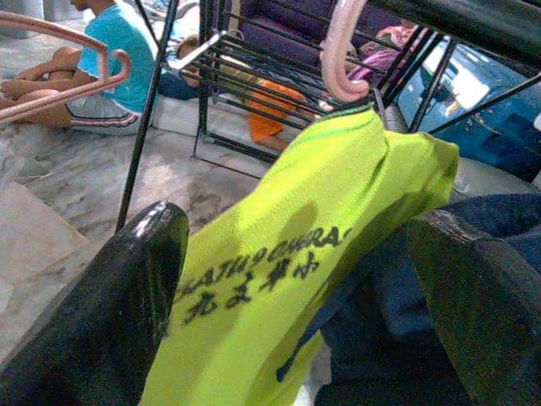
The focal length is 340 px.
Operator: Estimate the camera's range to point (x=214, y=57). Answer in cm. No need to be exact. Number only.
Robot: 93
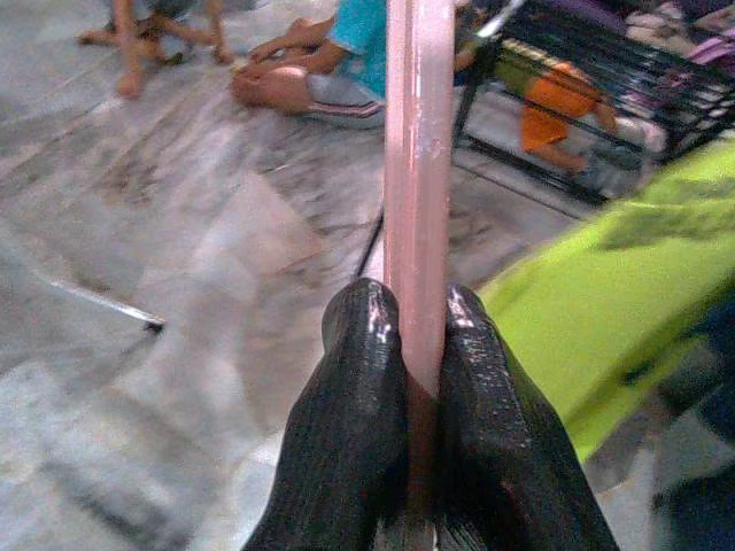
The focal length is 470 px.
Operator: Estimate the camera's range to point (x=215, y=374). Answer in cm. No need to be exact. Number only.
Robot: 84
